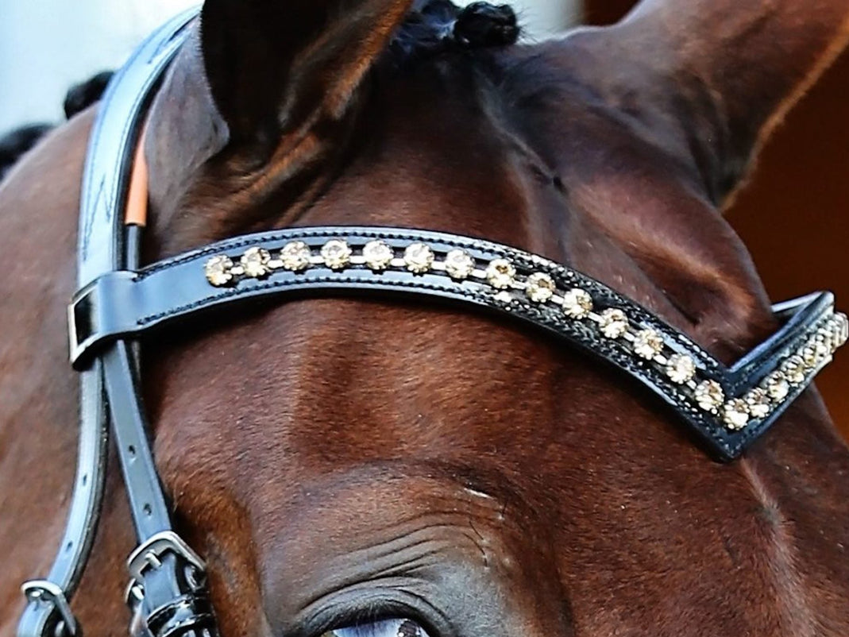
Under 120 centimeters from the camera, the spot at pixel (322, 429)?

yes

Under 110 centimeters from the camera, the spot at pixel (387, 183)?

yes

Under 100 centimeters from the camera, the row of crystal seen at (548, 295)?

yes

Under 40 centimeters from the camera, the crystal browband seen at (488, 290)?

no

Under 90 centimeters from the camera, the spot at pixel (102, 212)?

yes

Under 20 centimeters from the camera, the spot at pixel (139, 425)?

no

